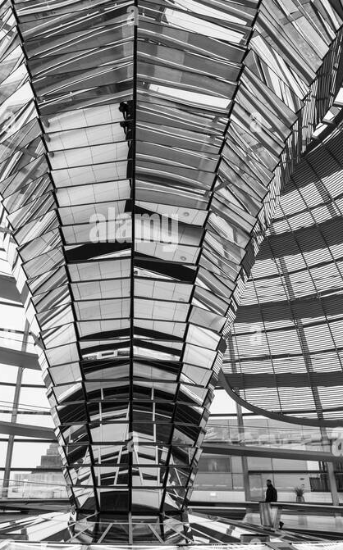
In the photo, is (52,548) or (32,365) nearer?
(52,548)

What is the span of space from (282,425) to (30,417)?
1226 cm

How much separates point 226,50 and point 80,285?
5394 mm

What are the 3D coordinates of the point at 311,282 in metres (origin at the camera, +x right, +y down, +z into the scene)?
(6.60, 0.34, 30.57)

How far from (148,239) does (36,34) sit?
14.5 feet

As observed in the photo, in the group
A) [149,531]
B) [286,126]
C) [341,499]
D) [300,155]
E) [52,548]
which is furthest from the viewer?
[341,499]

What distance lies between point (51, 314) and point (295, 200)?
53.5ft

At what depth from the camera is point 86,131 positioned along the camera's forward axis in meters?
12.3

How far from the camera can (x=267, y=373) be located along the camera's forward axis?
32.1 meters

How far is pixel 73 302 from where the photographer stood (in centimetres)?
1302

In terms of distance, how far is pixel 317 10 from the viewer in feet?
41.8

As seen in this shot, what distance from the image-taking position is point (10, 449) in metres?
31.1

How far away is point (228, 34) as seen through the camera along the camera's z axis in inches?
460

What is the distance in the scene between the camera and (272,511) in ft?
53.6

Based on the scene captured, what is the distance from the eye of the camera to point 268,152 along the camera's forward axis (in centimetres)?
1370

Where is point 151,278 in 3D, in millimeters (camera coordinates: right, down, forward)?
(-423, 64, 12929)

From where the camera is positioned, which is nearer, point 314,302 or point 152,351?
point 152,351

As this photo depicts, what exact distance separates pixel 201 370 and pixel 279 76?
6256 mm

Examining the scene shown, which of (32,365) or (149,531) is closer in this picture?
(149,531)

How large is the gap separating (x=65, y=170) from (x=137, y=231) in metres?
1.87

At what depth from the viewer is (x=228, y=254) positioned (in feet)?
45.3

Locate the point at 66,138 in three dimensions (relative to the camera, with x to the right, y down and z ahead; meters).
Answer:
(-2.05, -2.68, 12.26)

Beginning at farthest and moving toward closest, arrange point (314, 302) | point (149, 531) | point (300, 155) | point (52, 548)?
1. point (314, 302)
2. point (300, 155)
3. point (149, 531)
4. point (52, 548)
